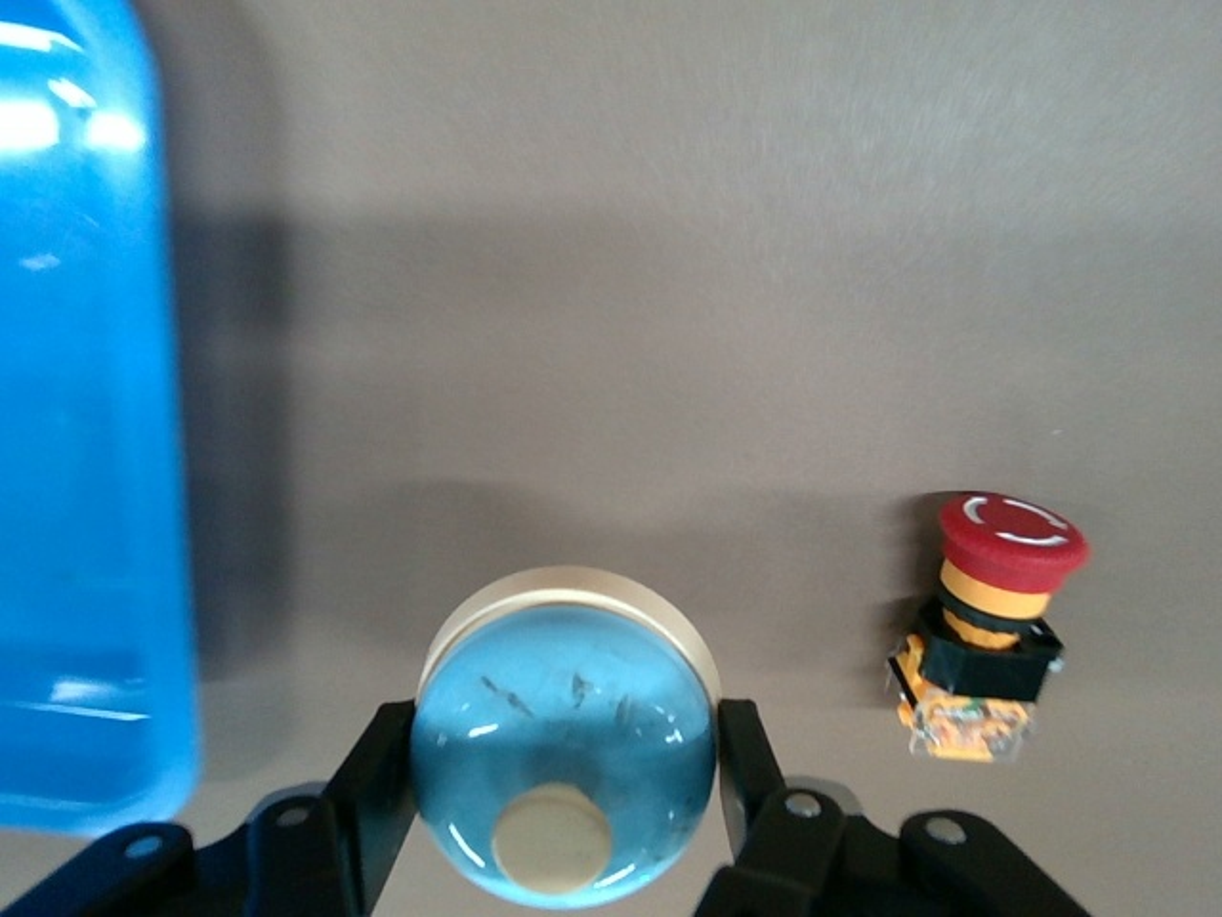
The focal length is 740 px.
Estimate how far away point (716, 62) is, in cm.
18.8
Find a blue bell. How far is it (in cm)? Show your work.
Pixel: (566, 736)
Endpoints: (413, 729), (716, 745)
Size in pixels = √((716 − 413)² + (745 − 729)²) = 303 px
Physical size ≈ 5.6 cm
Depth = focal length × physical size / size in pixels = 740 × 5.6 / 303 = 13.7 cm
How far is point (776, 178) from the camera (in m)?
0.197
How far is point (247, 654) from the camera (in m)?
0.253
